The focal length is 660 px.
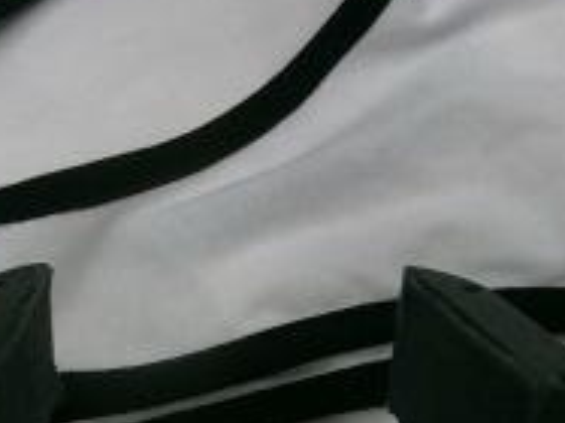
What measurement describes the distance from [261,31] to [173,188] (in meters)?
0.05

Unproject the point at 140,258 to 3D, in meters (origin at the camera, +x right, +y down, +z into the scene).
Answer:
(-0.031, 0.010, 0.142)

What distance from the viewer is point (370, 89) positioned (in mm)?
174

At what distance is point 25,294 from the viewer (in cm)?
8.4

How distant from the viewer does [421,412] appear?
91mm

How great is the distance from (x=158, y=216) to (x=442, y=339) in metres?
0.08

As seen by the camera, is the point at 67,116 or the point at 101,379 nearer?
the point at 101,379

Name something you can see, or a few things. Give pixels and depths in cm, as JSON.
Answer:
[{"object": "doubled black strap", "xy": [249, 376], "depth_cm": 12.6}]

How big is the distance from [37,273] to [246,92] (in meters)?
0.09

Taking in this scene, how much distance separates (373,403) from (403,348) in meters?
0.04

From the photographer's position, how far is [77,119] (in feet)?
0.53

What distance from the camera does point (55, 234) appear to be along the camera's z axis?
0.459 ft

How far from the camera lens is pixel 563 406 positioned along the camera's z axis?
0.229ft

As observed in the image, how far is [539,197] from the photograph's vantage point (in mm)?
161

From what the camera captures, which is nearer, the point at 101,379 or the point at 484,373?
the point at 484,373

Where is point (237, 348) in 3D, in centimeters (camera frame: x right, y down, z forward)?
(-0.9, 2.6, 12.2)

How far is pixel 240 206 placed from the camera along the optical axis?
15.1cm
